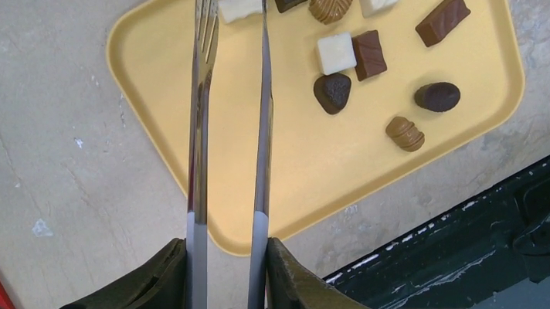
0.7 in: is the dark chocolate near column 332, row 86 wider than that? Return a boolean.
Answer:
true
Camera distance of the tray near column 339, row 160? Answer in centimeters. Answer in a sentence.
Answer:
Along the camera's viewing axis, the tray near column 339, row 160 is 29.9 cm out.
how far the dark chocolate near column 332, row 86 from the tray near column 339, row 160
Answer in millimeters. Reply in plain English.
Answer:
Straight-line distance, the dark chocolate near column 332, row 86 to the tray near column 339, row 160: 67 mm.
